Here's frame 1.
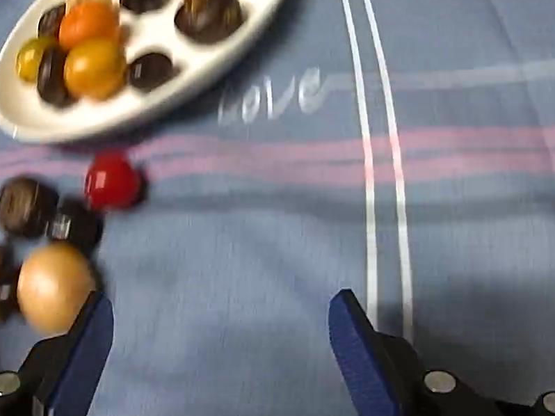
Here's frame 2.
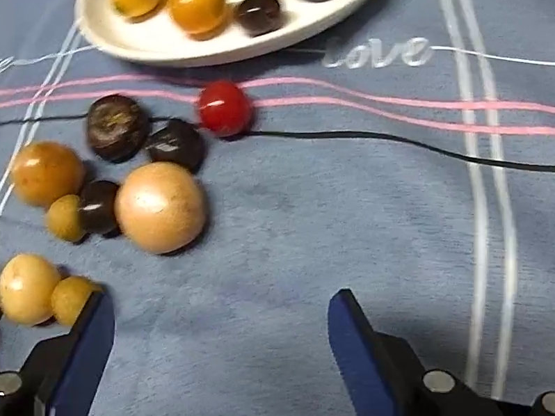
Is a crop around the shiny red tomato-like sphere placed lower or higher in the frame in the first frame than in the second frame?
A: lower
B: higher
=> A
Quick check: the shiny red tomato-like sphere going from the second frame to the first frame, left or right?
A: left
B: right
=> A
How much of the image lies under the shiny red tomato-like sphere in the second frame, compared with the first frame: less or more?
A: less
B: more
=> B
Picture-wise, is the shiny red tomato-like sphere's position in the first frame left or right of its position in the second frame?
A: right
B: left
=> B
